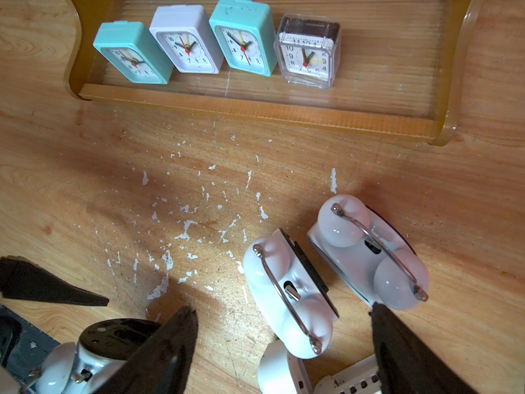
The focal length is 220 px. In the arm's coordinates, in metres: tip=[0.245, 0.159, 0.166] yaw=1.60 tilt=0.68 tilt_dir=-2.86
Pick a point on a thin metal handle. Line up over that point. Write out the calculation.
Thin metal handle: pixel (316, 343)
Going straight down, the gripper lands at: (302, 285)
Gap right in the image ≈ 0.010 m
Gap up in the image ≈ -0.030 m
Image right, in the arm's axes = (cos(yaw), sin(yaw)) = (cos(1.60), sin(1.60)) = (-0.029, 1.000)
Image up, in the arm's axes = (-sin(yaw), cos(yaw)) = (-1.000, -0.029)
Move = gap right × image right + gap up × image up = 0.010 × (-0.029, 1.000) + (-0.030) × (-1.000, -0.029) = (0.030, 0.011) m
New position = tip + move = (0.245, 0.159) + (0.030, 0.011) = (0.275, 0.170) m
Length of the move = √(0.030² + 0.011²) = 0.032 m
Lined up before the move (within 0.02 m)? 0.032 ≥ 0.02, so no
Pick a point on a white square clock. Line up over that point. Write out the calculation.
White square clock: pixel (180, 29)
Going straight down, the gripper lands at: (302, 285)
Gap right in the image ≈ -0.126 m
Gap up in the image ≈ 0.233 m
Image right, in the arm's axes = (cos(yaw), sin(yaw)) = (cos(1.60), sin(1.60)) = (-0.029, 1.000)
Image up, in the arm's axes = (-sin(yaw), cos(yaw)) = (-1.000, -0.029)
Move = gap right × image right + gap up × image up = -0.126 × (-0.029, 1.000) + 0.233 × (-1.000, -0.029) = (-0.229, -0.133) m
New position = tip + move = (0.245, 0.159) + (-0.229, -0.133) = (0.016, 0.026) m
Length of the move = √((-0.229)² + (-0.133)²) = 0.265 m
Lined up before the move (within 0.02 m)? 0.265 ≥ 0.02, so no
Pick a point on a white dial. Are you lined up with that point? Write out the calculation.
White dial: pixel (241, 41)
Going straight down, the gripper lands at: (302, 285)
Gap right in the image ≈ -0.064 m
Gap up in the image ≈ 0.223 m
Image right, in the arm's axes = (cos(yaw), sin(yaw)) = (cos(1.60), sin(1.60)) = (-0.029, 1.000)
Image up, in the arm's axes = (-sin(yaw), cos(yaw)) = (-1.000, -0.029)
Move = gap right × image right + gap up × image up = -0.064 × (-0.029, 1.000) + 0.223 × (-1.000, -0.029) = (-0.221, -0.070) m
New position = tip + move = (0.245, 0.159) + (-0.221, -0.070) = (0.024, 0.089) m
Length of the move = √((-0.221)² + (-0.070)²) = 0.232 m
Lined up (within 0.02 m)? 0.232 ≥ 0.02, so no
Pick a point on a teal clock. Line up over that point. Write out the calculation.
Teal clock: pixel (126, 43)
Going straight down, the gripper lands at: (302, 285)
Gap right in the image ≈ -0.194 m
Gap up in the image ≈ 0.230 m
Image right, in the arm's axes = (cos(yaw), sin(yaw)) = (cos(1.60), sin(1.60)) = (-0.029, 1.000)
Image up, in the arm's axes = (-sin(yaw), cos(yaw)) = (-1.000, -0.029)
Move = gap right × image right + gap up × image up = -0.194 × (-0.029, 1.000) + 0.230 × (-1.000, -0.029) = (-0.224, -0.201) m
New position = tip + move = (0.245, 0.159) + (-0.224, -0.201) = (0.021, -0.042) m
Length of the move = √((-0.224)² + (-0.201)²) = 0.301 m
Lined up before the move (within 0.02 m)? 0.301 ≥ 0.02, so no
